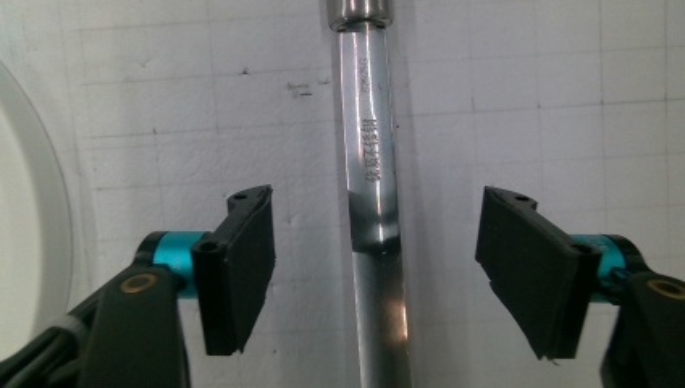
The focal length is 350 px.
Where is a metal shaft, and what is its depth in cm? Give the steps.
Position in the image: (364, 75)
Edges: (349, 195), (396, 192)
Apparent size = sqrt((396 - 349)^2 + (195 - 192)^2) = 47 px
True size ≈ 1.6 cm
Distance from the camera = focal length * true size / apparent size = 350 * 1.6 / 47 = 11.9 cm
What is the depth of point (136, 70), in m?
0.13
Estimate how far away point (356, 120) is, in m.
0.12
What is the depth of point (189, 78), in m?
0.13
